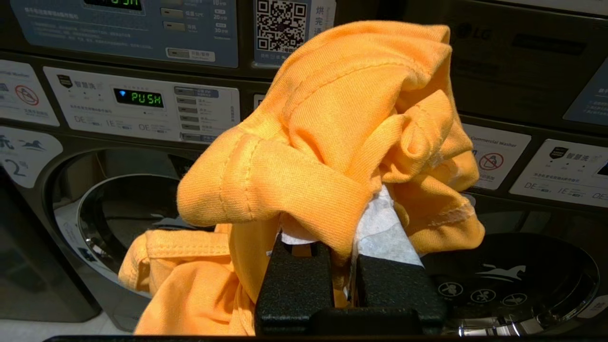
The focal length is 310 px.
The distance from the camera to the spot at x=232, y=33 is 39.3 centimetres.
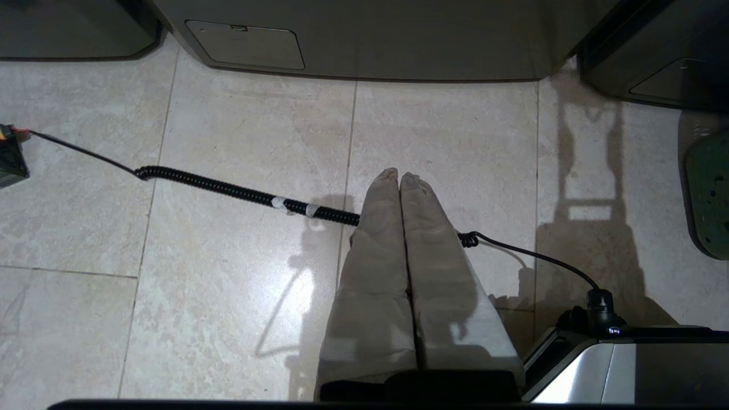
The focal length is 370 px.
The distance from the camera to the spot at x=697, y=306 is 63.1 centimetres.
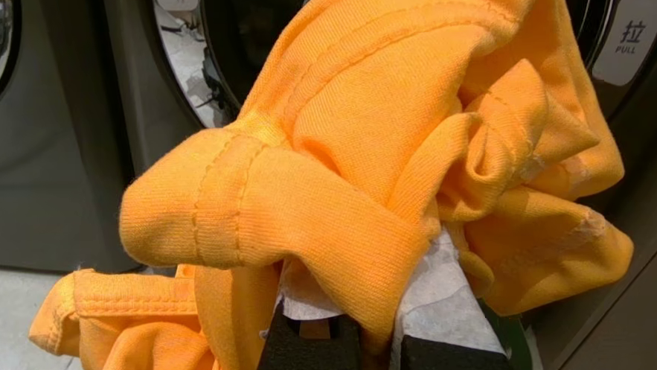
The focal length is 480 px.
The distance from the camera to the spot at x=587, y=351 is 79.6 centimetres.
